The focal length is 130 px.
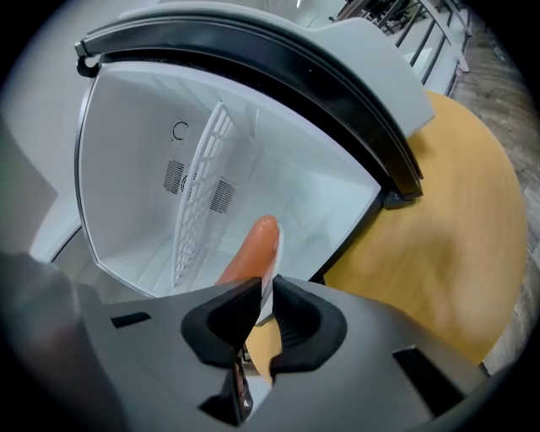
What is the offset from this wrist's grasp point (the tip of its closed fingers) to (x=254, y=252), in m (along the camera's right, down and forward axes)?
(-0.007, -0.016, 0.013)

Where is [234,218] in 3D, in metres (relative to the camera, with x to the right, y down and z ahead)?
(-0.103, 0.012, 0.368)

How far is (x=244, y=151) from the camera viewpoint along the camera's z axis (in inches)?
11.47

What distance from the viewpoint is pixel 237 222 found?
14.71 inches

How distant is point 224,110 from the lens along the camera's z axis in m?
0.123

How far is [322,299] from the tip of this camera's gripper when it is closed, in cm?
5.7

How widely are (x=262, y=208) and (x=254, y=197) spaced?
42mm

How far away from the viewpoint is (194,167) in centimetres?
13.6

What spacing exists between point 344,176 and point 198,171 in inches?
8.27

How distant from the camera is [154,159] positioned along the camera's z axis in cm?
25.6

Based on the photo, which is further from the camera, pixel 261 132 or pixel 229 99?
pixel 261 132

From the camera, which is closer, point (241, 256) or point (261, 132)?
point (241, 256)

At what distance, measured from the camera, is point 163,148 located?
0.253m

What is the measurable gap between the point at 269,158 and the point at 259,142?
0.046m

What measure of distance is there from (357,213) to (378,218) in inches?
2.09

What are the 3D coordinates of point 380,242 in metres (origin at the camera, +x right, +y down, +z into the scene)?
(0.163, 0.041, 0.149)

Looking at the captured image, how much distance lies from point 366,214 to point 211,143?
0.235m

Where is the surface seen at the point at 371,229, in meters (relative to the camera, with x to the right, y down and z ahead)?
(0.163, 0.024, 0.170)

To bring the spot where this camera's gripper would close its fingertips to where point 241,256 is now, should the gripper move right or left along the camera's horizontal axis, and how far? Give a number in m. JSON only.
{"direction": "left", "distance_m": 0.020}

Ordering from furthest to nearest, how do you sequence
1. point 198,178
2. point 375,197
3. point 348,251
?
point 348,251 → point 198,178 → point 375,197

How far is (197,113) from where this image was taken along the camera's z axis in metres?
0.223

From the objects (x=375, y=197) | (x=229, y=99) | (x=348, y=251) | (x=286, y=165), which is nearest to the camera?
(x=229, y=99)

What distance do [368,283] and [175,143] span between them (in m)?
0.485

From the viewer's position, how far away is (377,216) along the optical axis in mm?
167

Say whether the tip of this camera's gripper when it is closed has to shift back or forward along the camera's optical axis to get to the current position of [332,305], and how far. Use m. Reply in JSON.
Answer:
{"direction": "back", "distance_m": 0.048}

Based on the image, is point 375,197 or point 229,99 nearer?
point 229,99

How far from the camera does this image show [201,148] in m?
0.128
